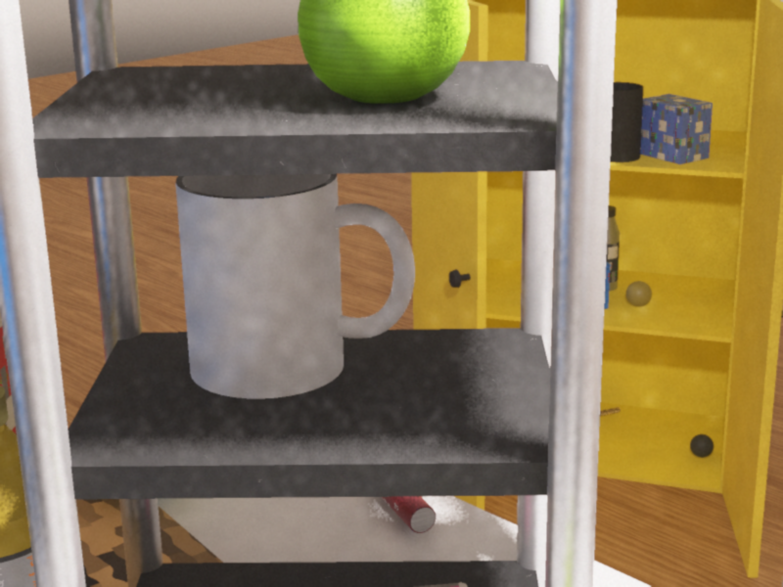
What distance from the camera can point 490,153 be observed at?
502 millimetres

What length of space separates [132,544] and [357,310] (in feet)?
7.236

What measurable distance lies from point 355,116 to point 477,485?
162 mm

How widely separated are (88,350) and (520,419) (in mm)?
2261

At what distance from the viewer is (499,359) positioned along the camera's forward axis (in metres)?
0.651

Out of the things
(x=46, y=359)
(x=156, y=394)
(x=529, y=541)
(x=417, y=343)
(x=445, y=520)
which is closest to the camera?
(x=46, y=359)

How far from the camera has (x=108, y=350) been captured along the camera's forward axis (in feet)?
2.262

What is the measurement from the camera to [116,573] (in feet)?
2.500

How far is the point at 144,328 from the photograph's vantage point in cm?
285.3

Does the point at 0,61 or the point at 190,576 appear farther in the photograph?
the point at 190,576

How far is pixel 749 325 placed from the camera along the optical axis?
6.221 feet

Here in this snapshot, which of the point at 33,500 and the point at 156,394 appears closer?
the point at 33,500

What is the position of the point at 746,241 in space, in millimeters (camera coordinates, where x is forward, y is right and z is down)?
(1929, 523, -77)

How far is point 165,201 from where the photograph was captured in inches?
149.52

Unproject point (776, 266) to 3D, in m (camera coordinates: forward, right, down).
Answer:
(1.718, 0.506, -0.035)

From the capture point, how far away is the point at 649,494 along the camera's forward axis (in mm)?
2120

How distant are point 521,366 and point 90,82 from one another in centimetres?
24.6
